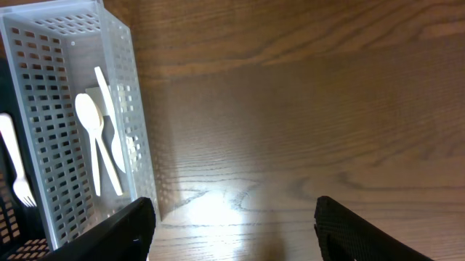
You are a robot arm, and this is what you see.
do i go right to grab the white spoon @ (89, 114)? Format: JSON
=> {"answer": false}
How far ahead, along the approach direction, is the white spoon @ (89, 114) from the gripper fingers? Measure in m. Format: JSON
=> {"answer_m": 0.252}
